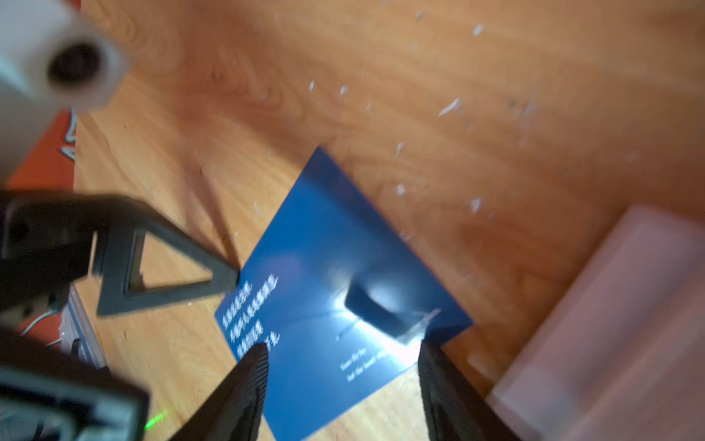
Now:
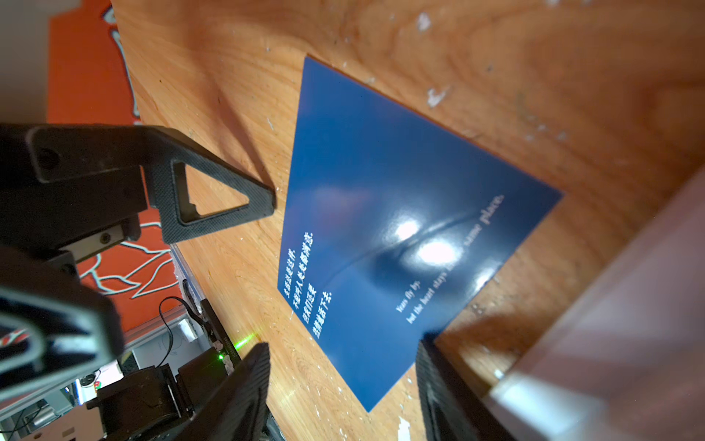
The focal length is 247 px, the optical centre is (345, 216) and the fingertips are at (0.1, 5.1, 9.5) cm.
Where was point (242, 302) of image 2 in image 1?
[167, 374]
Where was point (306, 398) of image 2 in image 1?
out of view
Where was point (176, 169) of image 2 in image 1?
[137, 240]
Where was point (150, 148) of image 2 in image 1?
[113, 216]
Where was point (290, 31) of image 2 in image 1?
[294, 152]
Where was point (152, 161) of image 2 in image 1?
[111, 228]
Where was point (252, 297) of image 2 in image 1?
[185, 370]
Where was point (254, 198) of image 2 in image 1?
[219, 275]
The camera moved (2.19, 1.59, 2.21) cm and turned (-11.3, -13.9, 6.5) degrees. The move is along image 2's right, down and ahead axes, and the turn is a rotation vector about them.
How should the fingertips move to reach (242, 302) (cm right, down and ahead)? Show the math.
Same point in image 1: (167, 374)
Lens distortion: small
With the camera's turn undone = (167, 374) rotated by (11.3, 13.9, -6.5) degrees = (269, 311)
Disparity in x = 269 − 242 = 27 px
Pixels from centre = 269 − 345 = -76 px
Depth = (focal length × move right − pixels from centre × move ahead) / disparity = (247 × 2.19 − (-76) × 2.21) / 27 = (540.93 − (-167.96)) / 27 = 708.89 / 27 = 26.3 cm
Right of the camera ≈ -11.0 cm
Down from the camera ≈ 8.5 cm
Offset = (right, down, depth) − fingertips = (-11.0, 8.5, 26.3) − (0.1, 5.1, 9.5) = (-11.1, 3.4, 16.8) cm
Would closing now pinch that exact spot? no
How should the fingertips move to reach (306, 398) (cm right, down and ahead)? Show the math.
Same point in image 1: out of view, so can't triangulate
Estimated depth ≈ 20.8 cm
Right of the camera ≈ -3.3 cm
Down from the camera ≈ 14.3 cm
Offset = (right, down, depth) − fingertips = (-3.3, 14.3, 20.8) − (0.1, 5.1, 9.5) = (-3.4, 9.2, 11.3) cm
Would closing now pinch that exact spot? no
